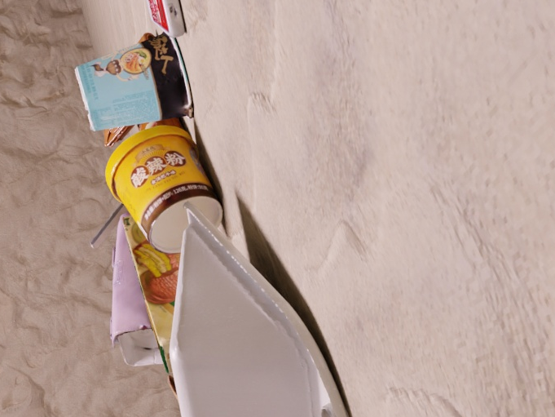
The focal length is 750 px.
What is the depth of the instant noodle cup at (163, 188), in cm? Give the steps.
Opposite edges: (125, 139), (180, 250)
Actual size ≈ 14.7 cm
Size in pixels = √((180 - 125)² + (250 - 139)²) = 124 px
Distance = focal length × actual size / size in pixels = 750 × 14.7 / 124 = 88.9 cm
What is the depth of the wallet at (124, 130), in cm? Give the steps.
Opposite edges: (154, 35), (111, 146)
Actual size ≈ 16.2 cm
Size in pixels = √((154 - 111)² + (146 - 35)²) = 119 px
Distance = focal length × actual size / size in pixels = 750 × 16.2 / 119 = 102.1 cm
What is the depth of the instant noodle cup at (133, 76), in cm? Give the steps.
Opposite edges: (85, 109), (187, 79)
Actual size ≈ 12.6 cm
Size in pixels = √((187 - 85)² + (109 - 79)²) = 106 px
Distance = focal length × actual size / size in pixels = 750 × 12.6 / 106 = 89.2 cm
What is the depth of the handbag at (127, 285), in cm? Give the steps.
Opposite edges: (118, 221), (159, 364)
Actual size ≈ 22.2 cm
Size in pixels = √((159 - 118)² + (364 - 221)²) = 149 px
Distance = focal length × actual size / size in pixels = 750 × 22.2 / 149 = 111.7 cm
